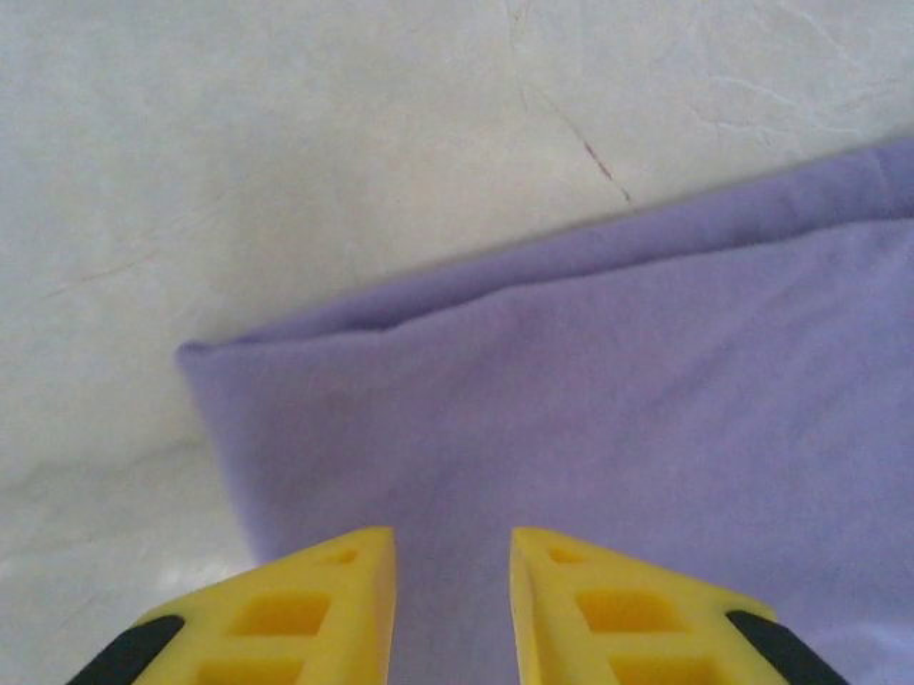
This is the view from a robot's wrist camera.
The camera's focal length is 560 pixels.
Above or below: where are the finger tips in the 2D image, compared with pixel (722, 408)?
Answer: below
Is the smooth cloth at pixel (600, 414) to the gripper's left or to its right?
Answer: right
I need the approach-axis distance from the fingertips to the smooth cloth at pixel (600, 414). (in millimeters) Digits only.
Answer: 52
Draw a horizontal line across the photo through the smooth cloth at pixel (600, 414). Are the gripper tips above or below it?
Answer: below
